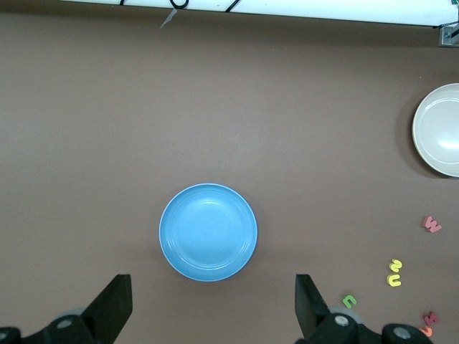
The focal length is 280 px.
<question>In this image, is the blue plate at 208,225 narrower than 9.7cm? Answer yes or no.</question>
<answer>No</answer>
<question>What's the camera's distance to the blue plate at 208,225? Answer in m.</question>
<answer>0.577m</answer>
